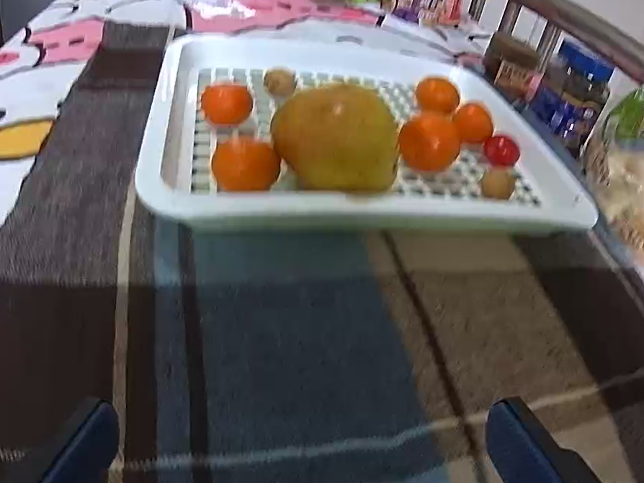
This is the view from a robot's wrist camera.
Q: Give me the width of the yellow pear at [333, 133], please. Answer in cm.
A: About 6.9 centimeters
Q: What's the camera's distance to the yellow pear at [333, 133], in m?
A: About 0.220 meters
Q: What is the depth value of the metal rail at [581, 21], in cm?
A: About 52.5 centimeters
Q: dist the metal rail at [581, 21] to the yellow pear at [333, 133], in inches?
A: About 24.8 inches
